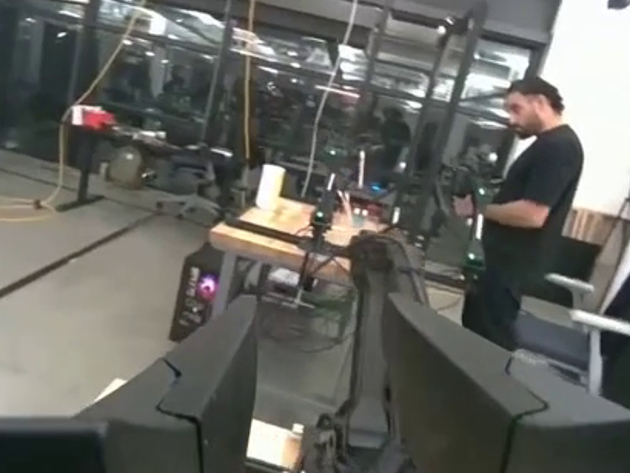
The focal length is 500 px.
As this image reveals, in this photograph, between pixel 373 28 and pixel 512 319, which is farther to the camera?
pixel 373 28

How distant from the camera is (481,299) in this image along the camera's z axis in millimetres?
2214

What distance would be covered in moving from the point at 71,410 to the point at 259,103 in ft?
10.996

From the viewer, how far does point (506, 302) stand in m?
2.186

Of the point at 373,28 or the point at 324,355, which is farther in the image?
the point at 373,28

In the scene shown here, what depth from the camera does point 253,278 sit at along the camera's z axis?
286.2 centimetres

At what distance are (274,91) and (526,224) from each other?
308.9 cm

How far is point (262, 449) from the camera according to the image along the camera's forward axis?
0.791 meters

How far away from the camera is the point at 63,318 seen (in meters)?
2.535

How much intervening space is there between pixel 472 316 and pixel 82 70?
4217mm

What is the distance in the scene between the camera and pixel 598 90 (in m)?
4.455

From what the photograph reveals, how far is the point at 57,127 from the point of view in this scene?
4.728 meters

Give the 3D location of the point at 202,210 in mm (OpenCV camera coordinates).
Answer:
(-1082, -252, 4727)

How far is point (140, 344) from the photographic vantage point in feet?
8.210

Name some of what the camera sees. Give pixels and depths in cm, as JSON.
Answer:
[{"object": "person", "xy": [530, 208], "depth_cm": 208.4}]

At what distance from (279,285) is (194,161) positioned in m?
1.867

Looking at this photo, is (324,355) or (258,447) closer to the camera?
(258,447)

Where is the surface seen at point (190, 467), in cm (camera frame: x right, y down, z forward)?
(-1.3, 2.5, 5.3)
